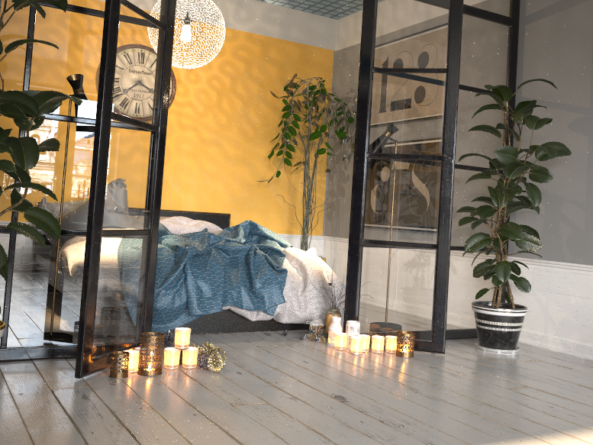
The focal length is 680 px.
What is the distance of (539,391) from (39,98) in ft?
9.01

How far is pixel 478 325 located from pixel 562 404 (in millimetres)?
1268

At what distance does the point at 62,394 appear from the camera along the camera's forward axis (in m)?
2.89

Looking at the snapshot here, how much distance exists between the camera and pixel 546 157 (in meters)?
4.21

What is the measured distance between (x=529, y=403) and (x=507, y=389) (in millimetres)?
237

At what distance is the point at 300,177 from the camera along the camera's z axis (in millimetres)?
7160

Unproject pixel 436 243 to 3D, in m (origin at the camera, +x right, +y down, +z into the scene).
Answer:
(0.87, 0.13, 4.18)

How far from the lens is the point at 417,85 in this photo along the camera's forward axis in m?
4.22

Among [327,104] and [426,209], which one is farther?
[327,104]

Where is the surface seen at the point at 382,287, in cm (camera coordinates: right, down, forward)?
(55, 41, 428)

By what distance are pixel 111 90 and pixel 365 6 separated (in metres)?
1.92

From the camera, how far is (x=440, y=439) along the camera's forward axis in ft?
8.38

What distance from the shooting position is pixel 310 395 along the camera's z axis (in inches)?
121

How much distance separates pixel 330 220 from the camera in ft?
23.7

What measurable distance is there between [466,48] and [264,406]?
10.1ft

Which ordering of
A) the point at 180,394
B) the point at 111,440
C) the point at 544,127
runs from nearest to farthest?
the point at 111,440
the point at 180,394
the point at 544,127

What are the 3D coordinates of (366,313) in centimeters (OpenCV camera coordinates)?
(45, 57, 431)

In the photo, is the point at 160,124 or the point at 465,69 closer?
the point at 160,124

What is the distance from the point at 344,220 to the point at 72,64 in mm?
3959

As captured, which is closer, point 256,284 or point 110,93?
point 110,93

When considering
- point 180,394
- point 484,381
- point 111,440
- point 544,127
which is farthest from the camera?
point 544,127

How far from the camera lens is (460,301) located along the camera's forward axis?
4794mm

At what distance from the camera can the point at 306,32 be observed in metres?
7.12
